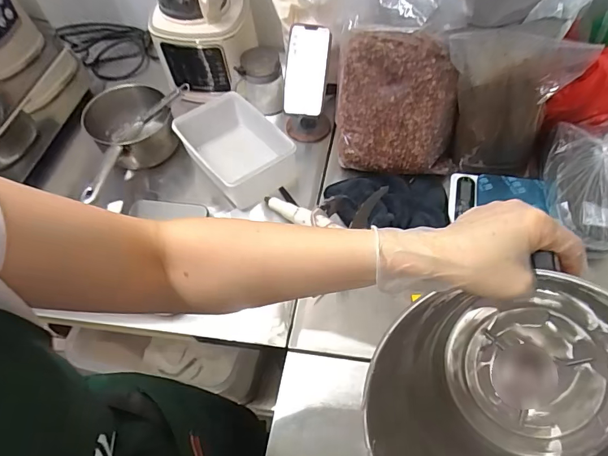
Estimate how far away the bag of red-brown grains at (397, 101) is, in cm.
72.0
